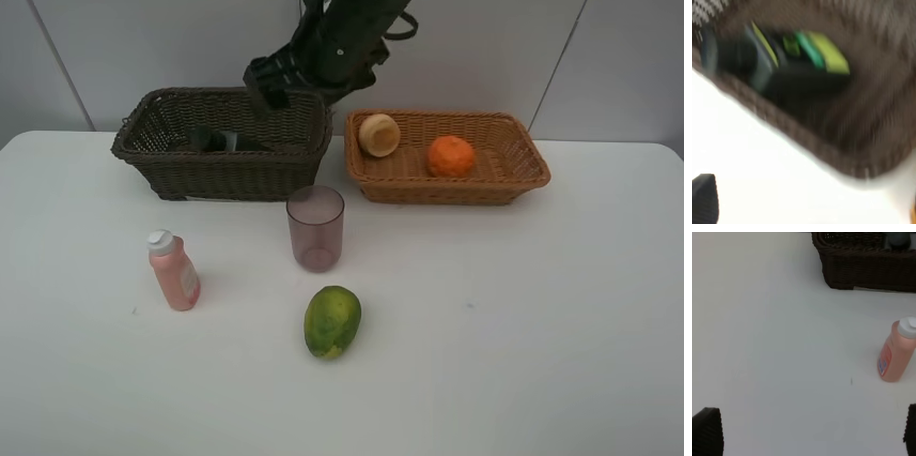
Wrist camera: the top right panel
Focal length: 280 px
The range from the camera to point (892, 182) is thirty centimetres.
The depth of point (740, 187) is thirty-one centimetres.
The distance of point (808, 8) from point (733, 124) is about eighteen centimetres.
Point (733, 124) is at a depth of thirty-three centimetres.
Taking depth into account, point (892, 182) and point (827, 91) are thirteen centimetres apart.
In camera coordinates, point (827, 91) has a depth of thirty-four centimetres.
